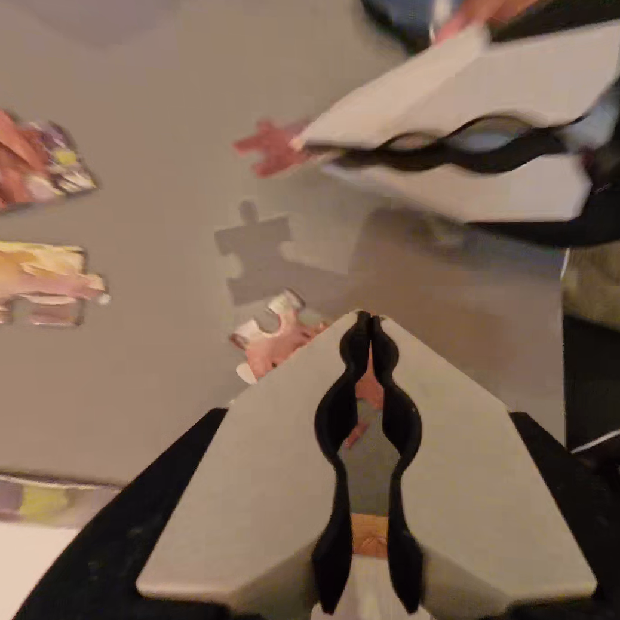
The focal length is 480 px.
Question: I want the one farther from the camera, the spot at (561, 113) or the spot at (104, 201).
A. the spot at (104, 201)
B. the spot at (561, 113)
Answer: A

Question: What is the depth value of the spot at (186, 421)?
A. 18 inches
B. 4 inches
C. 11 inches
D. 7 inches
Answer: D

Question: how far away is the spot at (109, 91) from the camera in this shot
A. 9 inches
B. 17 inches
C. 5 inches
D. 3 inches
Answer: A

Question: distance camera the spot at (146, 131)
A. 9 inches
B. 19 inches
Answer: A

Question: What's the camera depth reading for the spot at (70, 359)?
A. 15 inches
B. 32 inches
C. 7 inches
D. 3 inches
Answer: C

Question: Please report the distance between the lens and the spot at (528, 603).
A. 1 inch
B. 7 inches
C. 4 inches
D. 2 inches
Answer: D

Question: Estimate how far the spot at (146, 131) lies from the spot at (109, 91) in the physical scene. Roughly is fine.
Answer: 1 inch

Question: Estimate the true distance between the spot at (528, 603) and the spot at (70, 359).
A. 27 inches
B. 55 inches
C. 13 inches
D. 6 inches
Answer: D

